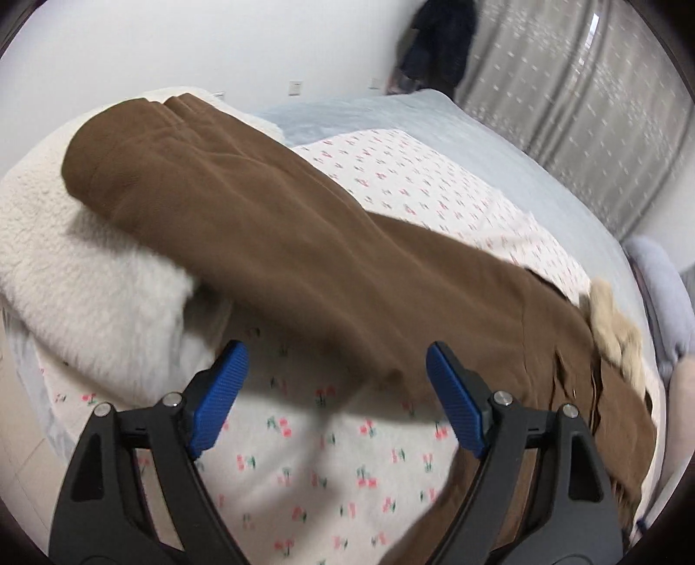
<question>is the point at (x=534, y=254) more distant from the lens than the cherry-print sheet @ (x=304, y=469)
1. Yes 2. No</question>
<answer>1.</answer>
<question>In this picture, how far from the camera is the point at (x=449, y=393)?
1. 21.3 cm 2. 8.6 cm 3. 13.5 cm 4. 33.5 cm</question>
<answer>2.</answer>
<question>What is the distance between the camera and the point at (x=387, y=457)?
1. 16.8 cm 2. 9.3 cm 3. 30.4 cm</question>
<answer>1.</answer>
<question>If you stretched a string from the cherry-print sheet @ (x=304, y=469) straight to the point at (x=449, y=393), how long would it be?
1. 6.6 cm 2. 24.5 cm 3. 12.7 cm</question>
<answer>3.</answer>
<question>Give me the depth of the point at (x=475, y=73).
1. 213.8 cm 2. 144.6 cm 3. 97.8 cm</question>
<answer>2.</answer>
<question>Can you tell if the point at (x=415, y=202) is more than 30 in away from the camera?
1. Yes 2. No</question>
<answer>2.</answer>
